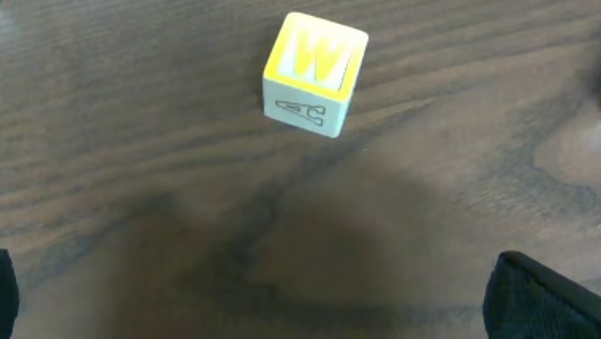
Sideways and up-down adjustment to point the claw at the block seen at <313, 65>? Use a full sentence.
Relative to where the gripper currently aims, the block seen at <313, 65> lies 24 mm to the right and 5 mm up.

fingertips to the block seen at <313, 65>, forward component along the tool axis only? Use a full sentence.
Looking down the gripper's axis, the fingertips are behind the block seen at <313, 65> by 90 mm.

